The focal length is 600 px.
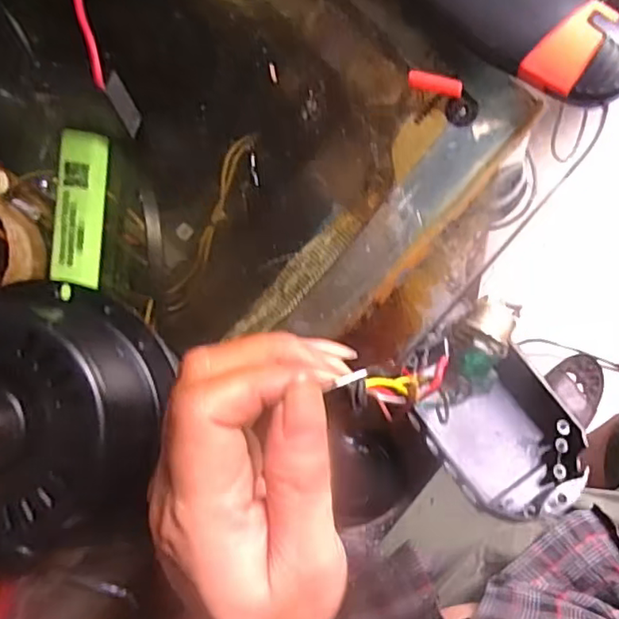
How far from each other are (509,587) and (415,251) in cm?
28.6

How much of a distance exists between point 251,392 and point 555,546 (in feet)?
1.157

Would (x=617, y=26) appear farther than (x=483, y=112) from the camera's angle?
No

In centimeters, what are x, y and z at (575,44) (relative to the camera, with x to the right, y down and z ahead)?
(11.2, -10.8, 25.3)

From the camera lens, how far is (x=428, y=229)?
11.22 inches

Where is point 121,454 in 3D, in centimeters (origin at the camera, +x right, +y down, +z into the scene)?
(-6.7, 5.6, 23.9)

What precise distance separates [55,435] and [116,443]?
2.0 cm

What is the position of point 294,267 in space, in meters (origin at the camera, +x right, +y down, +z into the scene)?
(-0.003, -0.017, 0.300)

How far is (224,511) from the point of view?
0.203 m

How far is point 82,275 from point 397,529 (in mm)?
381

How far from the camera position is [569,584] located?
16.53 inches

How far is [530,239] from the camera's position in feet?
3.027

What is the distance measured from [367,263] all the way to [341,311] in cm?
2.5

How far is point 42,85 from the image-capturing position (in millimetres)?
301

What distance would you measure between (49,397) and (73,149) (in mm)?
126

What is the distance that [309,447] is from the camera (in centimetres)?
20.8

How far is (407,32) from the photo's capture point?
0.296m

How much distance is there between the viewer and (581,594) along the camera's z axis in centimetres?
41.0

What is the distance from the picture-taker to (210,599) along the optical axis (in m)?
0.206
